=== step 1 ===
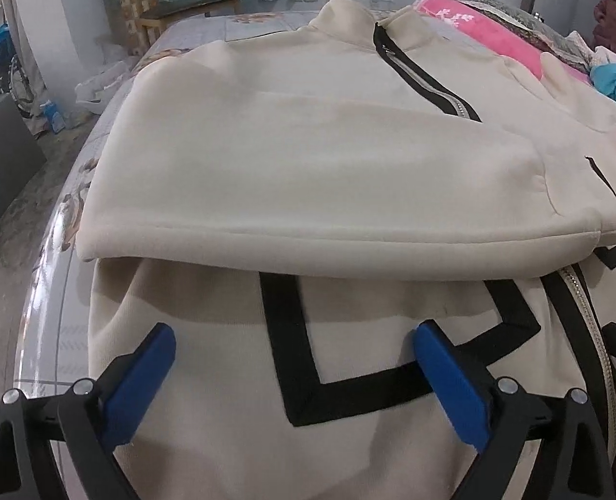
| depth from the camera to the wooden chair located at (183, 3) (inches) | 36 |
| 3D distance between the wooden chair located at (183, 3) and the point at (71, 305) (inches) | 58 |
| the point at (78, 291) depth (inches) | 5 |
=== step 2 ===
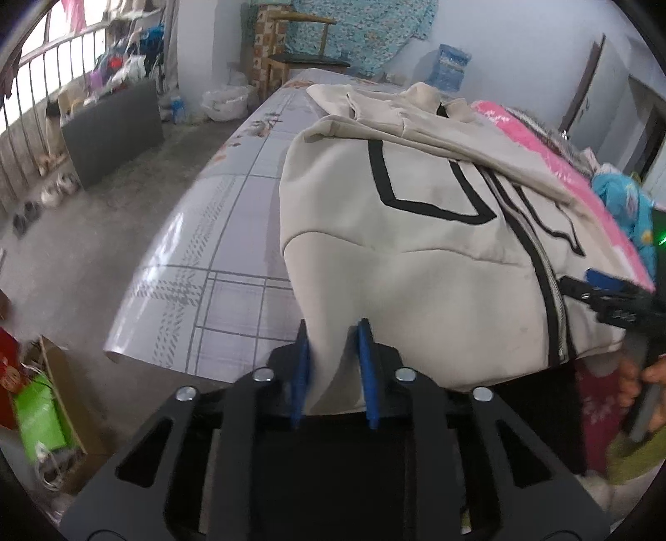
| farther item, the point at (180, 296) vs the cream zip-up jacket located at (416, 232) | cream zip-up jacket located at (416, 232) |
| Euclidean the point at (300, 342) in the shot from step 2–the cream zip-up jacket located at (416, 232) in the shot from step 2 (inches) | 5 |
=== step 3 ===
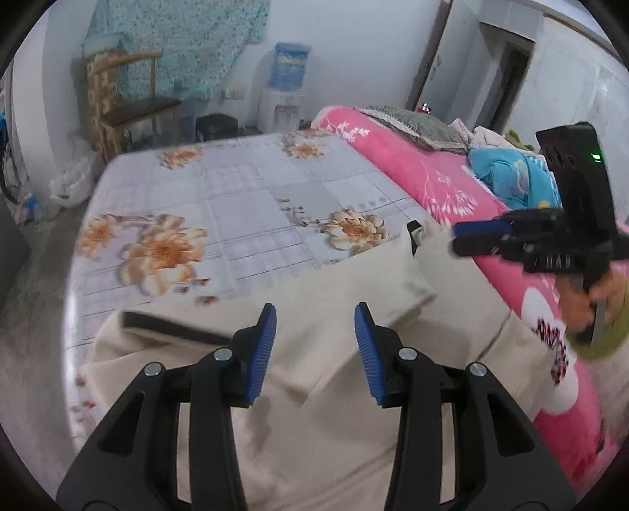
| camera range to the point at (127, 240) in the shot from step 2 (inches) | 27 |
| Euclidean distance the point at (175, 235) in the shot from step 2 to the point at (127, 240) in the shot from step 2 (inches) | 32 |
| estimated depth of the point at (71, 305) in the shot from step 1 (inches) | 5 |
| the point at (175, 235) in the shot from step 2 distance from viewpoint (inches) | 6 |
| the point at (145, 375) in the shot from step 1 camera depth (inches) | 3 |
